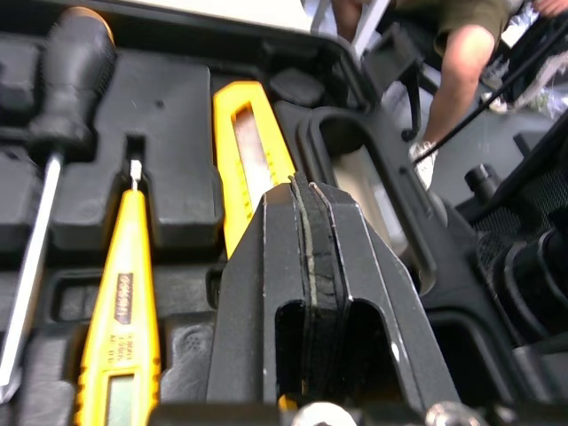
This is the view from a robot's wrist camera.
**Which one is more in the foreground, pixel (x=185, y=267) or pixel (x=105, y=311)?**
pixel (x=105, y=311)

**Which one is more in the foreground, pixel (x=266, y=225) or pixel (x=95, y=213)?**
pixel (x=266, y=225)

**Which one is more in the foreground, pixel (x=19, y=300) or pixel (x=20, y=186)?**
pixel (x=19, y=300)

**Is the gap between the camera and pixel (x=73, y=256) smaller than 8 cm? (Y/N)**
N

